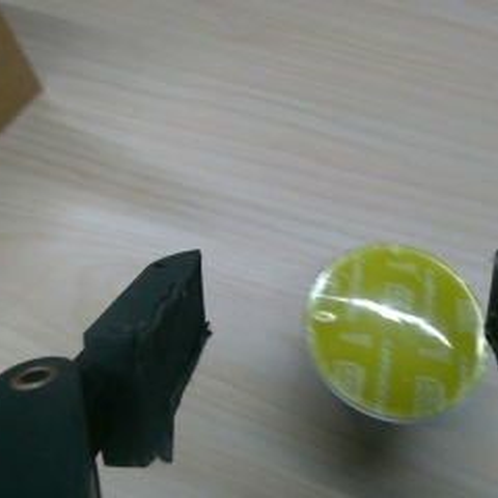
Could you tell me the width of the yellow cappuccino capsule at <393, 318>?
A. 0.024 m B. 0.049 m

B

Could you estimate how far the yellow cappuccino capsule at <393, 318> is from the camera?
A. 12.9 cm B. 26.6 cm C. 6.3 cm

A

